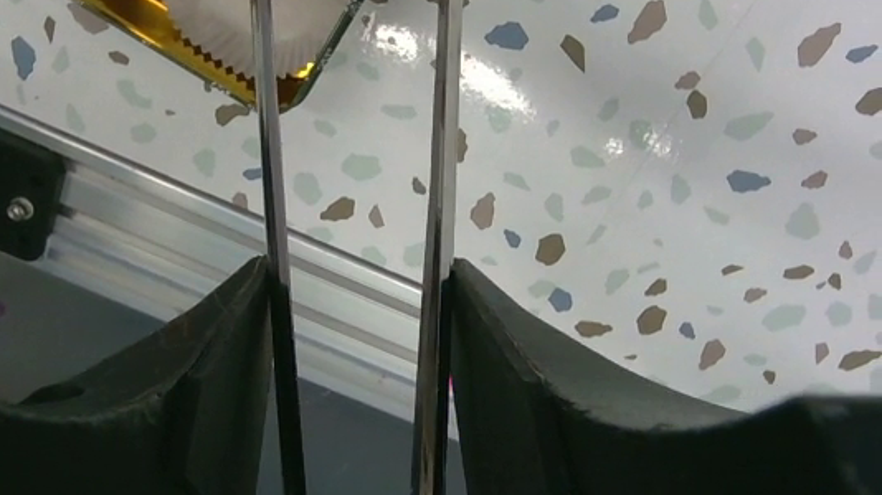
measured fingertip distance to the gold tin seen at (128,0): 7.3 in
